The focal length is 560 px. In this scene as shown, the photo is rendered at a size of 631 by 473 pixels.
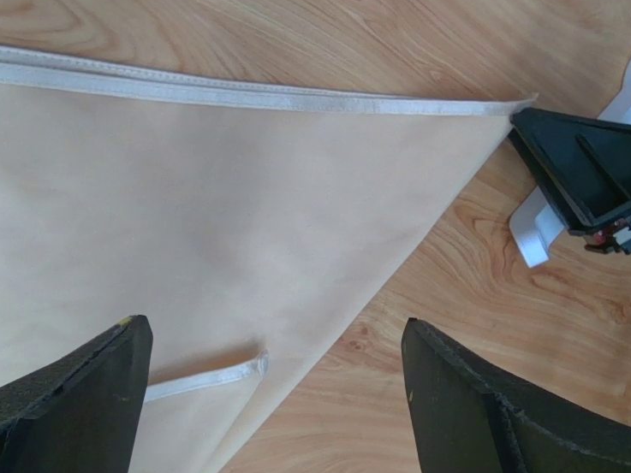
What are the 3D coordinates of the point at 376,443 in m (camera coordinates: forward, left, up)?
(0.389, -0.042, -0.146)

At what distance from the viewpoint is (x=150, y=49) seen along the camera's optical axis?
0.836ft

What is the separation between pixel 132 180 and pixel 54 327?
8.0 cm

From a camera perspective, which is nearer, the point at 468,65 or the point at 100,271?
the point at 100,271

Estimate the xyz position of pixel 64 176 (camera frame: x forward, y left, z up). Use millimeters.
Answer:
(246, 114, 27)

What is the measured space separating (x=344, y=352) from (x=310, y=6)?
0.205m

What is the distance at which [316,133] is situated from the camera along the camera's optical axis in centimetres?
31.0

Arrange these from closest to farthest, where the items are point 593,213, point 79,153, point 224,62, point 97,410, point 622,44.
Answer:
point 97,410 < point 79,153 < point 224,62 < point 593,213 < point 622,44

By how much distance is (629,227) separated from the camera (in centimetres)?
31.7

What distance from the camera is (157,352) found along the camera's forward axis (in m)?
0.288

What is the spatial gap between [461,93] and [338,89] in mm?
93

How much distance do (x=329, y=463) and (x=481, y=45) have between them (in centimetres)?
28.9

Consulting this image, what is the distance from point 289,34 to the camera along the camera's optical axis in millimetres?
290

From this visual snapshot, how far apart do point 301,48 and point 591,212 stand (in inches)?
7.35

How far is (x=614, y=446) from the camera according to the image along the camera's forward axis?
6.9 cm

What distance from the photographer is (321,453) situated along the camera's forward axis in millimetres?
364

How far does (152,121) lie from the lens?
26.2 centimetres

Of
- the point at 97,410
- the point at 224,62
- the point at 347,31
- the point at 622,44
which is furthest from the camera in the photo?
the point at 622,44

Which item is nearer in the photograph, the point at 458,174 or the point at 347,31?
the point at 347,31

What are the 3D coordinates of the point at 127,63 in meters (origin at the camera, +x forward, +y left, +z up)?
(0.251, 0.086, 0.079)

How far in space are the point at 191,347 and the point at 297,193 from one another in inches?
4.06

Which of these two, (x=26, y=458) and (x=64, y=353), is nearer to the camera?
(x=26, y=458)

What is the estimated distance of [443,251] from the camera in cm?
38.2
